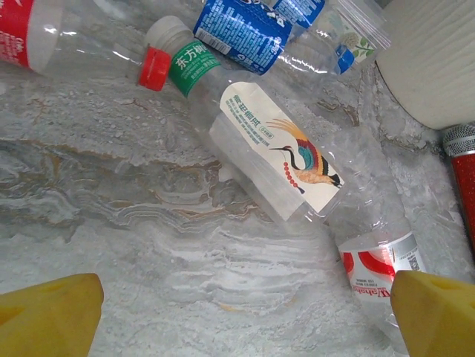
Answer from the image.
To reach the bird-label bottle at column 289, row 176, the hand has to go right.
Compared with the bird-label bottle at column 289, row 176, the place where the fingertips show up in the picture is lower.
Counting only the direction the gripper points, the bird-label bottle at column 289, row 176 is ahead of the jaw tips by 5 inches.
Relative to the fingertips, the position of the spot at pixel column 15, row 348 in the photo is lower.
